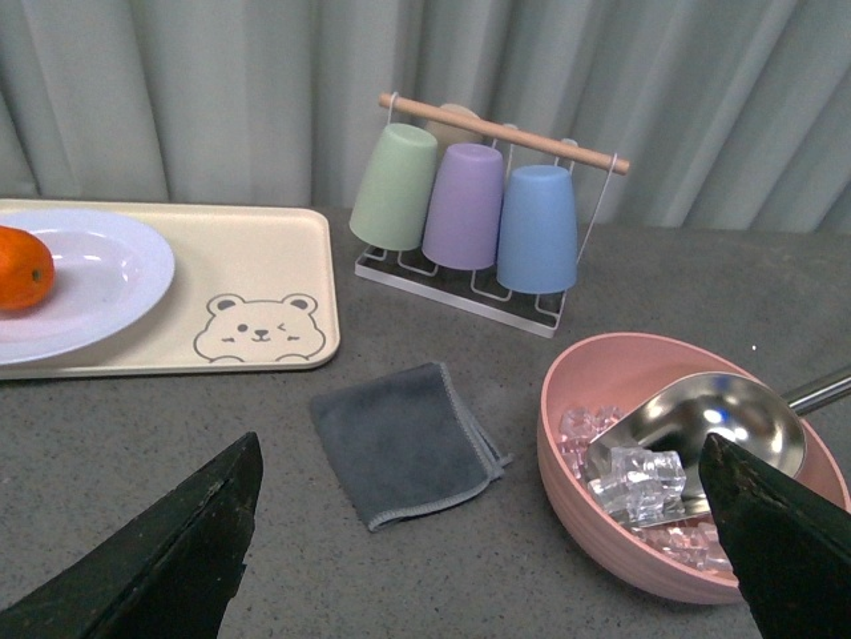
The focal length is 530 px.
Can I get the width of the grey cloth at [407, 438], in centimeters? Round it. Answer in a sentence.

The span of the grey cloth at [407, 438] from edge to edge is 12 cm.

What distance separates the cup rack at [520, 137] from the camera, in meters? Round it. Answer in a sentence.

From where the picture was taken, the cup rack at [520, 137] is about 0.52 m away.

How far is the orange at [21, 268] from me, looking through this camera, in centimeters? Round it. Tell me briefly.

The orange at [21, 268] sits 44 cm from the camera.

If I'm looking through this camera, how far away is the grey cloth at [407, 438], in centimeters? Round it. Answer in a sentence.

The z-distance from the camera to the grey cloth at [407, 438] is 42 cm.

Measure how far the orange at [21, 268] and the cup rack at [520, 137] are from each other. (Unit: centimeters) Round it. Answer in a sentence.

Taking depth into account, the orange at [21, 268] and the cup rack at [520, 137] are 46 cm apart.

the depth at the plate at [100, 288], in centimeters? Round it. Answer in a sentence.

The plate at [100, 288] lies at roughly 51 cm from the camera.

